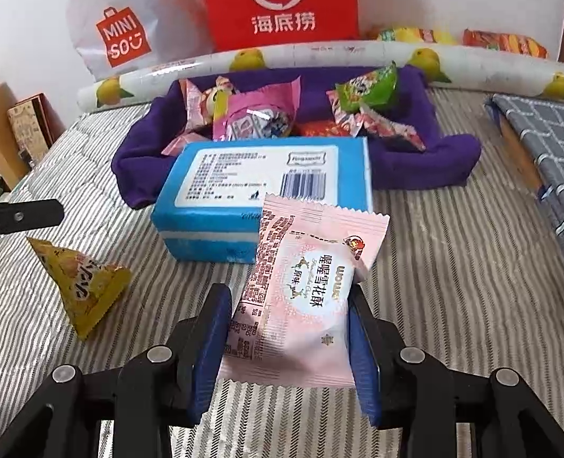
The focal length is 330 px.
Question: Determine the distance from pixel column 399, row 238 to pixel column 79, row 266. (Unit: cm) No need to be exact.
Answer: Estimated: 25 cm.

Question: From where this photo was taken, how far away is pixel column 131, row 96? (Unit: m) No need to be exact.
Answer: 0.46 m.

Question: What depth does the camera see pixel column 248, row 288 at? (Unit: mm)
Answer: 112 mm, roughly.

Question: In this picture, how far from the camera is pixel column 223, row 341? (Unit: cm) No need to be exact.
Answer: Around 10 cm.

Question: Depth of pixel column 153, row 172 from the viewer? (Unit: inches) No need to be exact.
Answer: The camera is 12 in from pixel column 153, row 172.

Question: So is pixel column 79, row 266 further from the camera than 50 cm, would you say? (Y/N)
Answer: N.

